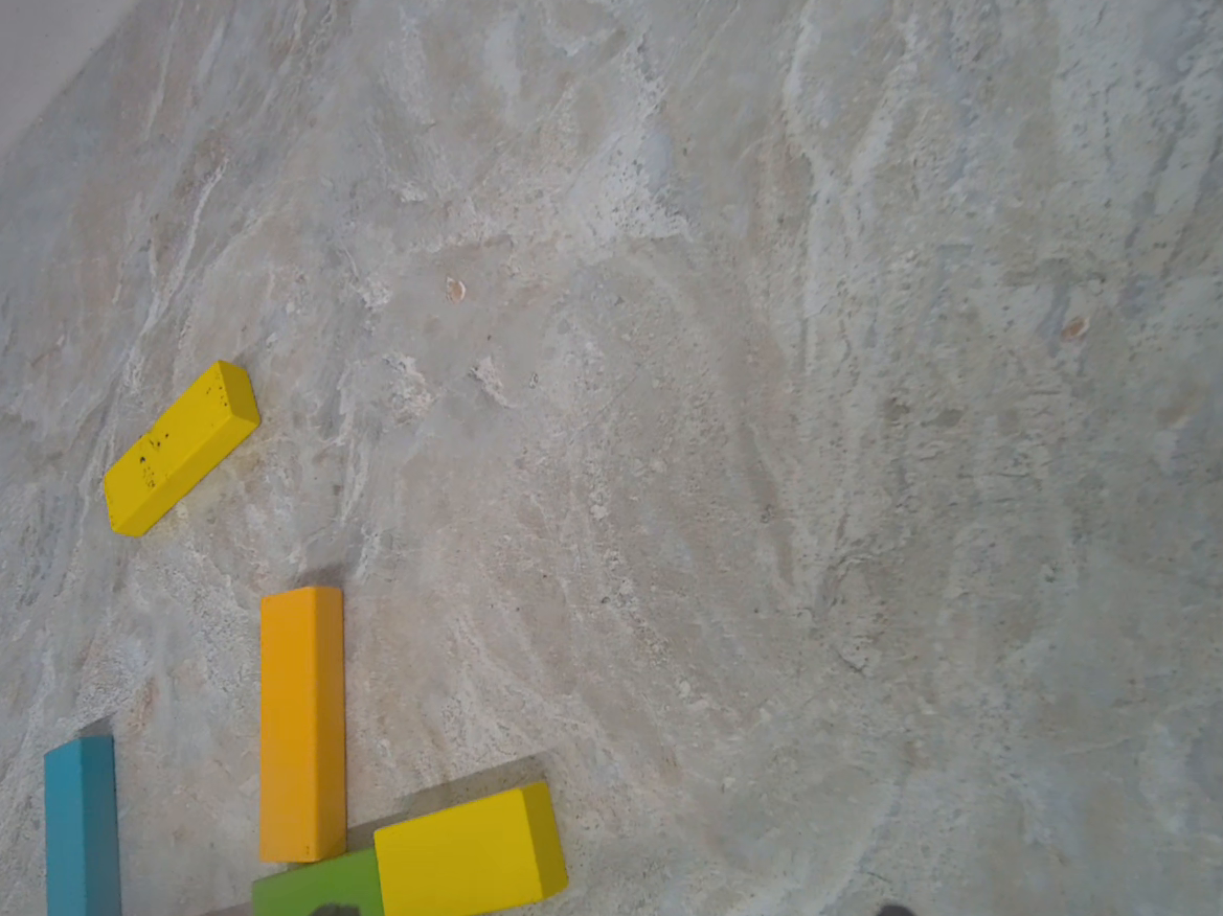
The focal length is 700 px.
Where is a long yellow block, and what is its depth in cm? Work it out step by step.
Location: (297, 616)
Opposite edges: (262, 724), (344, 724)
Apparent size = 344 − 262 = 82 px
True size ≈ 3.1 cm
Distance from the camera = focal length × true size ÷ apparent size = 700 × 3.1 ÷ 82 = 26.5 cm
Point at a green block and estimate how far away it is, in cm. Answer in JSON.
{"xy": [339, 882], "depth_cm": 23.6}
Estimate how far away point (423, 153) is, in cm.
28.8
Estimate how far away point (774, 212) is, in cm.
21.4
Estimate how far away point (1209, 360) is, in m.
0.161
